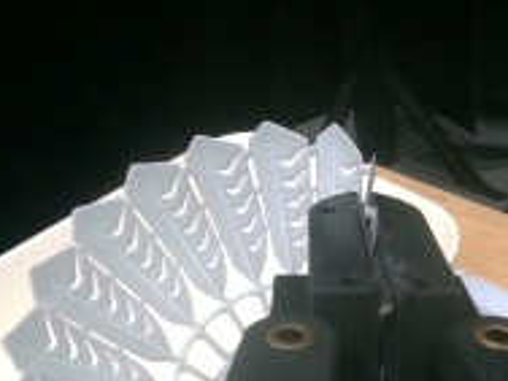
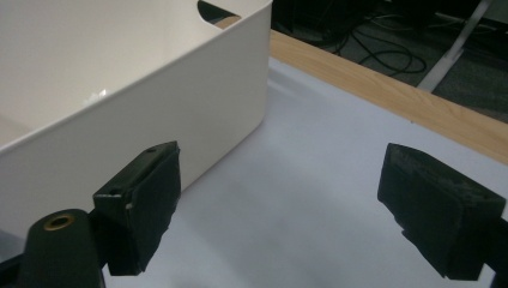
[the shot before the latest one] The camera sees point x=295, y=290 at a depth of 0.09 m.
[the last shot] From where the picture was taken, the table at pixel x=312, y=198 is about 0.26 m away.
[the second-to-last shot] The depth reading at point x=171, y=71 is 1.29 m.
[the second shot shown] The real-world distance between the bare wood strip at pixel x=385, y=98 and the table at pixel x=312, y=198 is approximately 0.21 m.
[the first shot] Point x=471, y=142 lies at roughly 1.57 m from the camera.
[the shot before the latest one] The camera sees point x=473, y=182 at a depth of 1.45 m.
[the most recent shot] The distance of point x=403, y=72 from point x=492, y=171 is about 1.28 m.
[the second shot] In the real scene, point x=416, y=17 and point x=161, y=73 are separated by 1.79 m, point to point.
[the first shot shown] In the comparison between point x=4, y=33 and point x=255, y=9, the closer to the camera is point x=4, y=33.
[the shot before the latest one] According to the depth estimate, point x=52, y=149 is 1.19 m from the camera.
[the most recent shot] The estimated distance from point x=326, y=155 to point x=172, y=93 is 0.19 m.
